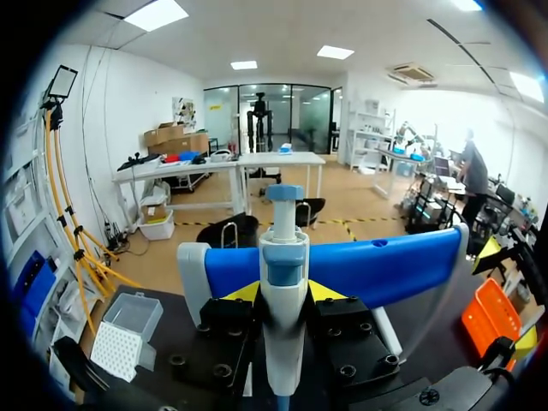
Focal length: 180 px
How far is the pipette seen at (x=284, y=258) from me, looking through this camera?
Answer: Roughly 0.08 meters.
Tell me if the point at (x=363, y=146) is nearer to the camera than 10 meters. True or false?
Answer: True.
For this image, determine the depth of the point at (x=237, y=187).
Answer: The camera is 1.82 meters from the point at (x=237, y=187).
The pipette seen at (x=284, y=258) and the point at (x=237, y=187): distance?
Answer: 1.82 meters or so.
Check if the point at (x=306, y=344) is closer to camera than the point at (x=368, y=149). True or false?
Answer: True.
Can you tell me which is farther away, the point at (x=402, y=104) or the point at (x=345, y=244)?
Answer: the point at (x=402, y=104)
Let me know the depth of the point at (x=390, y=111).
Answer: The point at (x=390, y=111) sits about 3.59 meters away.
